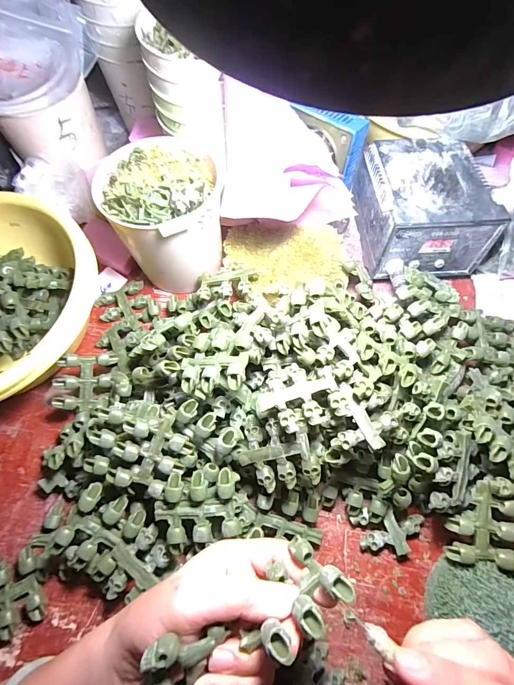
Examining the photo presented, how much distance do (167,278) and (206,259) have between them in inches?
2.02

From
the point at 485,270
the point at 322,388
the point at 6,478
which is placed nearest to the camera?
the point at 322,388

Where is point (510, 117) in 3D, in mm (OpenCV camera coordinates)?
(263, -234, 353)

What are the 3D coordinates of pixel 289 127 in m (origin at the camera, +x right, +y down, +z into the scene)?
(0.036, -0.237, 0.375)

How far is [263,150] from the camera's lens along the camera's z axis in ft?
1.21

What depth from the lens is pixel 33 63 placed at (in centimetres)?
33.4

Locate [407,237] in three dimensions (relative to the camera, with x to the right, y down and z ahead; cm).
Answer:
(15.1, -10.6, 34.1)

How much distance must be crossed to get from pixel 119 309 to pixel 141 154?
160 mm

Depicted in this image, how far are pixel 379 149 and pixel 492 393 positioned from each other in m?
0.28

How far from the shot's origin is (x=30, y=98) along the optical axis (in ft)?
1.13

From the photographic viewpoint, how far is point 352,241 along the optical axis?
16.98 inches

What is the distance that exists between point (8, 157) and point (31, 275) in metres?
0.20

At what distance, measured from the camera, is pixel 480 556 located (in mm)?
271

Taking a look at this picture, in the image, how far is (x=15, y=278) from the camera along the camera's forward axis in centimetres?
33.5

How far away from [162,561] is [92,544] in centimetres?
5.8

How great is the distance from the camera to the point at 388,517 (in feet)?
0.96

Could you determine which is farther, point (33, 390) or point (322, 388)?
point (33, 390)

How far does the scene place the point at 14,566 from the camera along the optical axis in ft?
0.94

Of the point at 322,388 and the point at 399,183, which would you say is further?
the point at 399,183

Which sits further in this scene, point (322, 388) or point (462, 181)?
point (462, 181)

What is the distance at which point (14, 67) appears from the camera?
1.103ft

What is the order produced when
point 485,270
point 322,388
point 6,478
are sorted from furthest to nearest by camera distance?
point 485,270
point 6,478
point 322,388

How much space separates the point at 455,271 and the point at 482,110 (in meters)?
0.16
